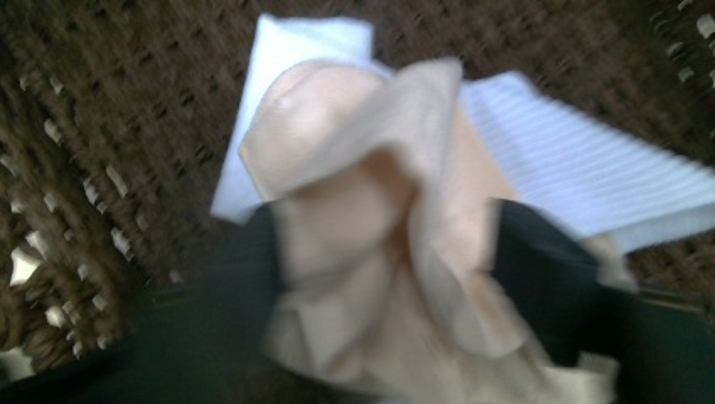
Is point (x=606, y=226) more than 5.4 centimeters from where the picture was taken? (yes/no)
=> Yes
Of the two, point (x=311, y=127) and point (x=22, y=53), which is closest to the camera?
=> Point (x=311, y=127)
i need the depth for point (x=574, y=127)
=> Approximately 13.2 centimeters
Under 20 centimeters from the camera, point (x=565, y=118)? (yes/no)
=> Yes
Camera-to-point (x=208, y=46) range?
=> Approximately 15.6 centimeters
Guess how far point (x=709, y=224) is from the lens.
=> Approximately 14.4 centimeters
What is the true 3D distance from point (x=574, y=127) to point (x=22, y=53)?
=> Approximately 22.3 centimeters
